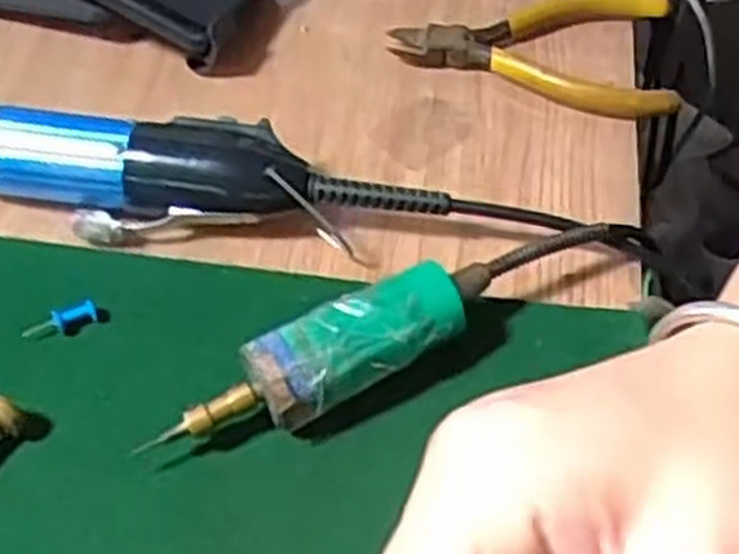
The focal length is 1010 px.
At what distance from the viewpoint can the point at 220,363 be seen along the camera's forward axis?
32.8 cm

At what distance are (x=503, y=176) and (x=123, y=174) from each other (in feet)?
0.449

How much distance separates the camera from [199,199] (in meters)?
0.352

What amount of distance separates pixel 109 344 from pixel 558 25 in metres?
0.237

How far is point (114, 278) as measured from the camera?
0.348 metres

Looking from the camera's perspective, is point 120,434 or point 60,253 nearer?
point 120,434

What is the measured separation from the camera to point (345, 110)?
0.404m

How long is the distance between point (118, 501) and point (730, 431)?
18.7cm

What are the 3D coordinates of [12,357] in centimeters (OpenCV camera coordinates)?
(-11.0, 2.4, 32.6)

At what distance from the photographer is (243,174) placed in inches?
13.78

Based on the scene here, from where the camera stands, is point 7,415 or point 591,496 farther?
point 7,415

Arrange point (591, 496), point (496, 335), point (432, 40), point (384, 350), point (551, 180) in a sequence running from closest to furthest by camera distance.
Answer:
point (591, 496), point (384, 350), point (496, 335), point (551, 180), point (432, 40)

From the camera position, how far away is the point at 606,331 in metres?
0.332

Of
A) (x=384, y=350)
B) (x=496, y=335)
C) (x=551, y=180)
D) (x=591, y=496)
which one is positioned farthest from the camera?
(x=551, y=180)

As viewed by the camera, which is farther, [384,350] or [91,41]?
[91,41]

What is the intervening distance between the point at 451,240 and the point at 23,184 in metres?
0.150

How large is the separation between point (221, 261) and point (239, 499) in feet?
0.323

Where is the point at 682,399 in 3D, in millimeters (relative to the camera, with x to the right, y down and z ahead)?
(55, 22, 174)

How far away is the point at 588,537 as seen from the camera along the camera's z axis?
0.543 ft

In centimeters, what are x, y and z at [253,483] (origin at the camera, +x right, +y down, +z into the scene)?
(-3.3, 6.0, 30.1)

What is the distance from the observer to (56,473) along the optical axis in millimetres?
303

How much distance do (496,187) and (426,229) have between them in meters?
0.034

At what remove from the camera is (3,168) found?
1.166 ft
